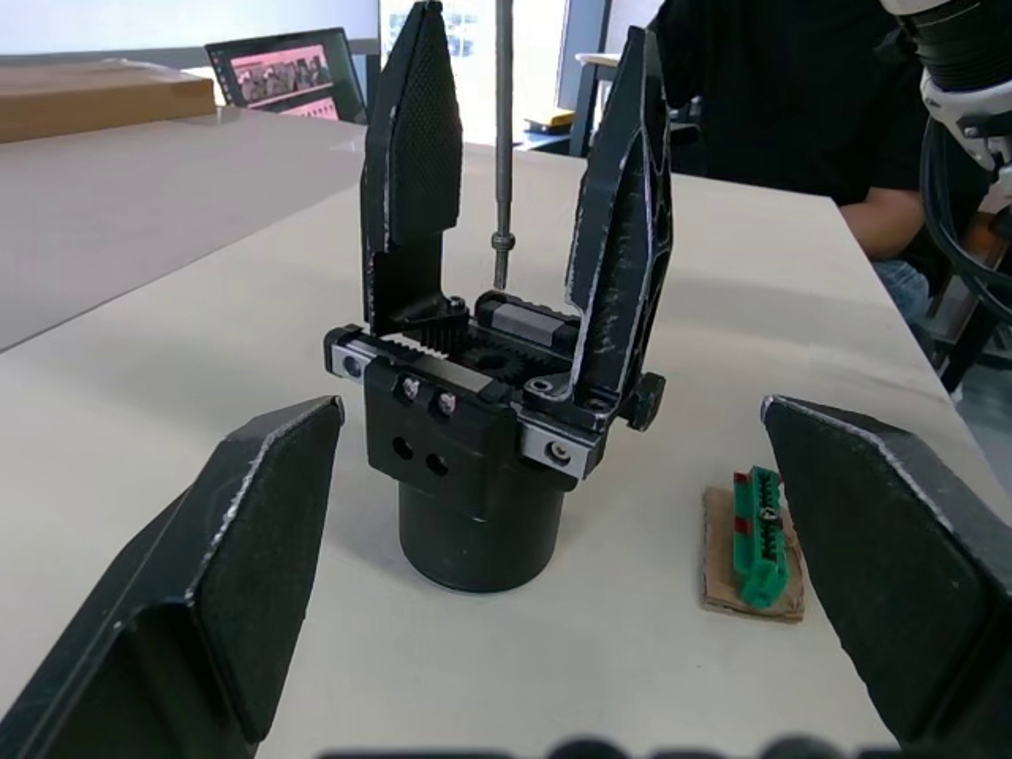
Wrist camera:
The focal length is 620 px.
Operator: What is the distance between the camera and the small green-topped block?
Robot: 17 cm.
